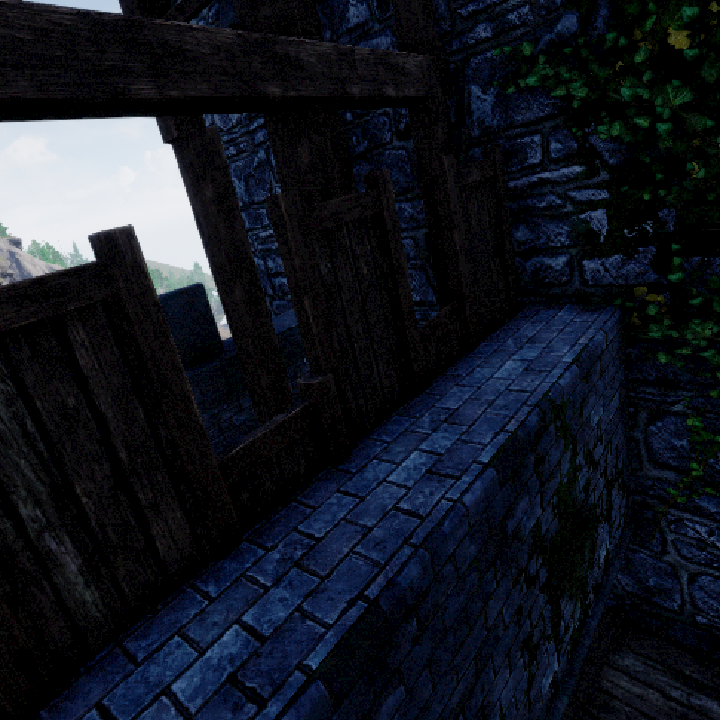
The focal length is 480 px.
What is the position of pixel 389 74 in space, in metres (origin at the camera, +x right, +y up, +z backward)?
(0.23, 2.44, -4.15)

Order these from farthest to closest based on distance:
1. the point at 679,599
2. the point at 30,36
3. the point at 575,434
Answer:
the point at 679,599
the point at 575,434
the point at 30,36

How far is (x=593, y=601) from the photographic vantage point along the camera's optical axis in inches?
182

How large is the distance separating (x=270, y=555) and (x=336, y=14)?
241 inches

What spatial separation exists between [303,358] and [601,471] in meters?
4.08

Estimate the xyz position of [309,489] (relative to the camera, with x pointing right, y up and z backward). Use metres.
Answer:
(-0.32, -0.80, -2.90)

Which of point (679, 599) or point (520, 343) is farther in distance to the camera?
point (679, 599)

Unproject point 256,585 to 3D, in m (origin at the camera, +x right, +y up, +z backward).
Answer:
(-0.50, -1.08, -2.22)

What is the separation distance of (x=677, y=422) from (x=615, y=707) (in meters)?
3.05

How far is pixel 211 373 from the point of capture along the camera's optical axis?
5832 millimetres

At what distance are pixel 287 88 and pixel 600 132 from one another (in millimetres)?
2849

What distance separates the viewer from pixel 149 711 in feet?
5.60

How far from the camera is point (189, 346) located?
5876mm

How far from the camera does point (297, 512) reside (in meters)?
2.70

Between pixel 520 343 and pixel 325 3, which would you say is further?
pixel 325 3

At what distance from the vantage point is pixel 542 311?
205 inches

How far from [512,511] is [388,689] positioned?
1352mm

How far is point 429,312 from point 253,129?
4112mm

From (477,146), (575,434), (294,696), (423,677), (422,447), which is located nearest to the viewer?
(294,696)

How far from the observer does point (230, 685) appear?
176 cm

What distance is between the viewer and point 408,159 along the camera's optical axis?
5841 mm

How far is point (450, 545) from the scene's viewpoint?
2431mm

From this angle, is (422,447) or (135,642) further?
(422,447)
